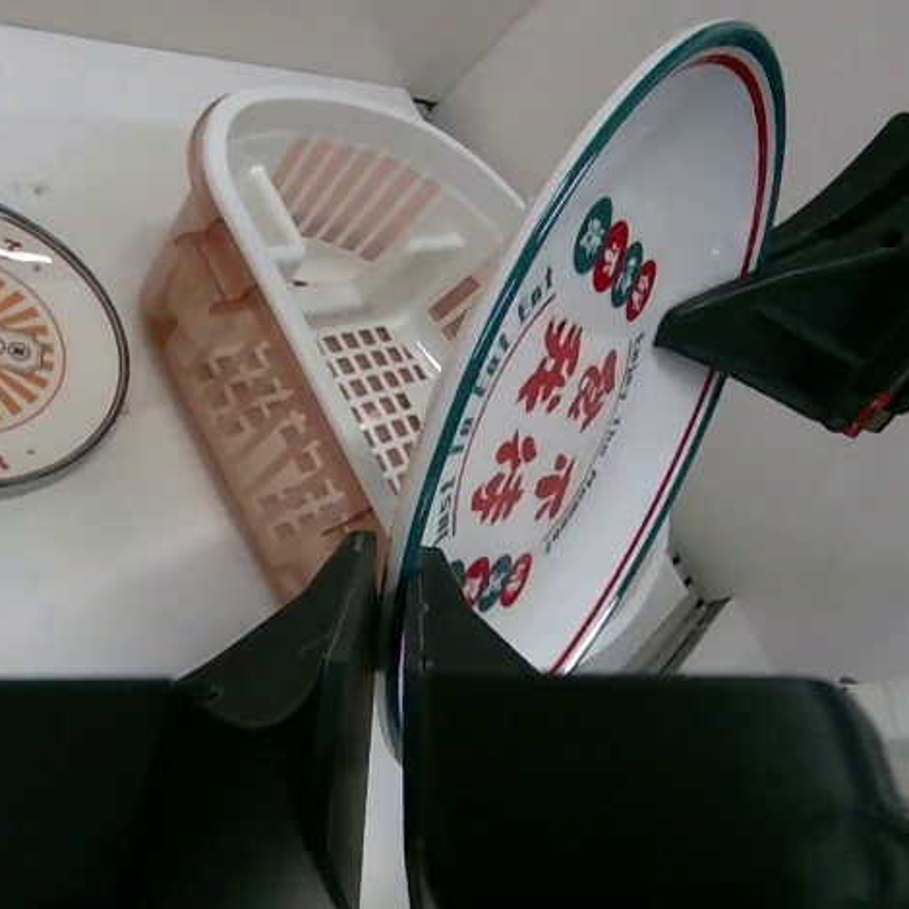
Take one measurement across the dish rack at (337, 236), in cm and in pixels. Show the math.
Actual span ≈ 29.5 cm
Opposite edges: (226, 491), (383, 108)
Span in pixels = √((383 - 226)² + (491 - 108)²) = 414 px
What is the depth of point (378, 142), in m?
0.56
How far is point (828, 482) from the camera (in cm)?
82.8
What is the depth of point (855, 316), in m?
0.26
